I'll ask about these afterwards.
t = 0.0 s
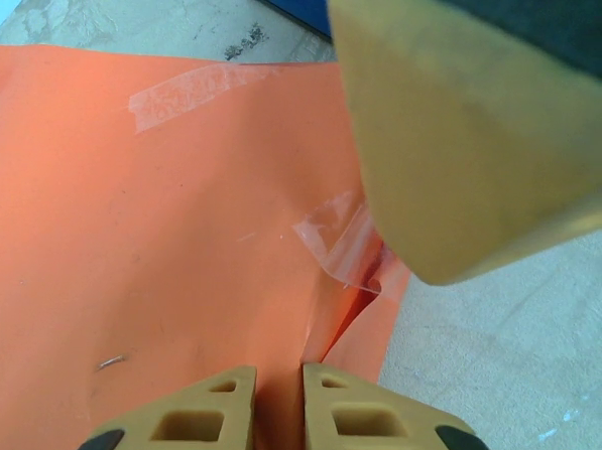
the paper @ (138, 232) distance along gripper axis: 5.3 centimetres
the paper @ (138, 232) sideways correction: 4.8 centimetres left
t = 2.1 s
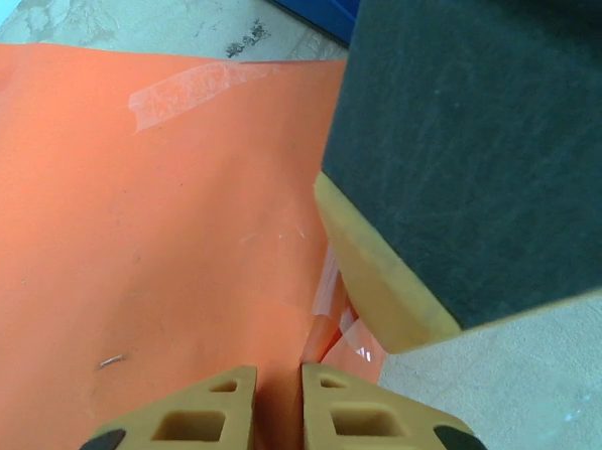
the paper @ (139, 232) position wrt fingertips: 5.0 centimetres left, 1.2 centimetres up, 5.9 centimetres forward
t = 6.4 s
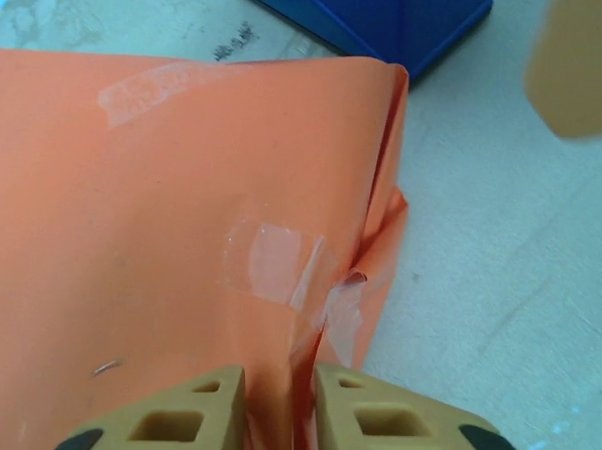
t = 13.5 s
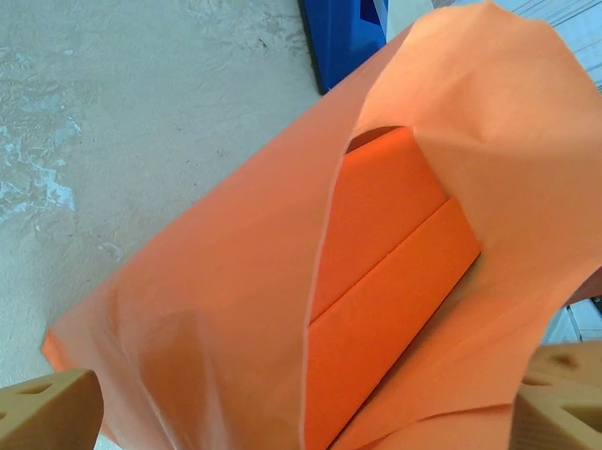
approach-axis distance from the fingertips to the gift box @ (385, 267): 5.8 centimetres
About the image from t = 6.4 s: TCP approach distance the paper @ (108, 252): 3.0 centimetres
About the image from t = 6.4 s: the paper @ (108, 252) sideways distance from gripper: 4.9 centimetres left
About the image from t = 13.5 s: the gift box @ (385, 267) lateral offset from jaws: 4.0 centimetres right
